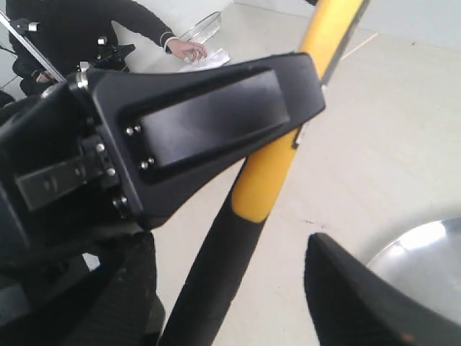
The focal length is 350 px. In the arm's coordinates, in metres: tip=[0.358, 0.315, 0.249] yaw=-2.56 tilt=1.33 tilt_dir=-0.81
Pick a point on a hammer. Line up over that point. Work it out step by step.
Hammer: pixel (270, 174)
Spot straight below the gripper: below the picture
Gap right in the picture ≈ 0.020 m
Gap up in the picture ≈ 0.025 m
Picture right, in the arm's axes = (cos(yaw), sin(yaw)) = (cos(-2.56), sin(-2.56)) = (-0.836, -0.549)
Picture up, in the arm's axes = (-sin(yaw), cos(yaw)) = (0.549, -0.836)
Move = gap right × picture right + gap up × picture up = 0.020 × (-0.836, -0.549) + 0.025 × (0.549, -0.836) = (-0.003, -0.032) m
Target = tip + move = (0.358, 0.315) + (-0.003, -0.032) = (0.355, 0.283) m
Length of the move = √((-0.003)² + (-0.032)²) = 0.032 m
Lined up already (within 0.02 m)? 0.032 ≥ 0.02, so no
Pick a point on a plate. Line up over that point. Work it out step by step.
Plate: pixel (425, 249)
Spot straight below the gripper: below the picture
Gap right in the picture ≈ 0.050 m
Gap up in the picture ≈ 0.165 m
Picture right, in the arm's axes = (cos(yaw), sin(yaw)) = (cos(-2.56), sin(-2.56)) = (-0.836, -0.549)
Picture up, in the arm's axes = (-sin(yaw), cos(yaw)) = (0.549, -0.836)
Move = gap right × picture right + gap up × picture up = 0.050 × (-0.836, -0.549) + 0.165 × (0.549, -0.836) = (0.049, -0.165) m
Target = tip + move = (0.358, 0.315) + (0.049, -0.165) = (0.407, 0.150) m
Length of the move = √(0.049² + (-0.165)²) = 0.172 m
Lined up already (within 0.02 m)? 0.172 ≥ 0.02, so no
